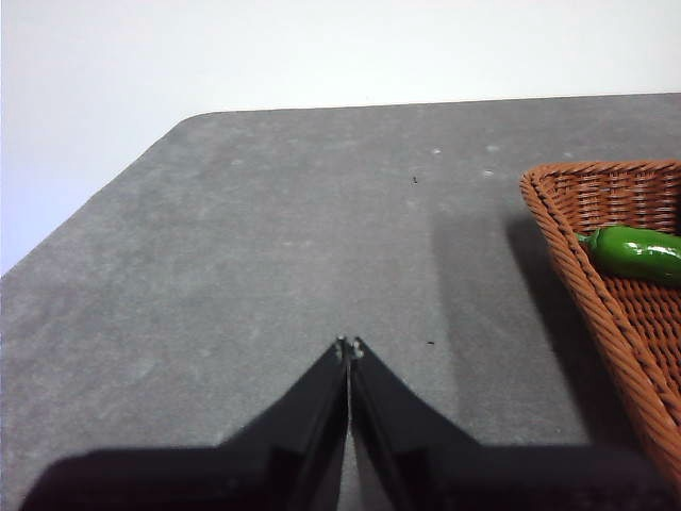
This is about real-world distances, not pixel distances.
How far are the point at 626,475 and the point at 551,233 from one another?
0.250m

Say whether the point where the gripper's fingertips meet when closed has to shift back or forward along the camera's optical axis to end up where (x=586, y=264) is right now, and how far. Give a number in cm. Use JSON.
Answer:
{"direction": "forward", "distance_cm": 11.9}

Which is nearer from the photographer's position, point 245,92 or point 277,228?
point 277,228

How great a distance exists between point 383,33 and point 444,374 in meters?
0.554

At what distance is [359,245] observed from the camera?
1.306 ft

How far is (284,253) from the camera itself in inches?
15.46

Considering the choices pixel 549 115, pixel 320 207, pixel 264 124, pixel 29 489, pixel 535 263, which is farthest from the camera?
pixel 264 124

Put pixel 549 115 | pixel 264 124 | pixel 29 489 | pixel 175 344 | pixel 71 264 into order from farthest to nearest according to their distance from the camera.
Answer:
pixel 264 124
pixel 549 115
pixel 71 264
pixel 175 344
pixel 29 489

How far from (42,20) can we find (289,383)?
28.02 inches

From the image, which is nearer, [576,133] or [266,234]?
[266,234]

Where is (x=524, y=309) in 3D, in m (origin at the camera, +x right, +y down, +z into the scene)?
(0.116, 0.035, 0.320)

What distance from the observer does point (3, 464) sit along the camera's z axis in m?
0.242

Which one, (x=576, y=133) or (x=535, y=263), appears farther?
(x=576, y=133)

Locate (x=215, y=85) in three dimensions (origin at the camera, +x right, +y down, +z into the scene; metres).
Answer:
(-0.199, -0.255, 0.725)

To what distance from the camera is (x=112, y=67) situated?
2.367 ft

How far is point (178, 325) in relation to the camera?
1.067 feet

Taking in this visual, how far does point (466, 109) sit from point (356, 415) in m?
0.658

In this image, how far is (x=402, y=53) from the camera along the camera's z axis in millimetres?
693

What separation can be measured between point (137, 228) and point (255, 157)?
0.190 metres

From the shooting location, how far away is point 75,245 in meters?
0.423

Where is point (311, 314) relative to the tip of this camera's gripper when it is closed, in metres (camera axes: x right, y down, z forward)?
(-0.025, 0.013, 0.194)

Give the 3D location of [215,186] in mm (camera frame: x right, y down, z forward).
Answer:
(-142, -74, 514)

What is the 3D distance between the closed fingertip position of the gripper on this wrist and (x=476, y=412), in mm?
149

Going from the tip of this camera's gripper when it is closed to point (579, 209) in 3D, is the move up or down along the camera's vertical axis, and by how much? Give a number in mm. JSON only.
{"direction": "up", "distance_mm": 62}

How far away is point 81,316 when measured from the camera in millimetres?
339

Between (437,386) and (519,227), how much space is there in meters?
0.194

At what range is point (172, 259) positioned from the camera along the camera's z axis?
0.395m
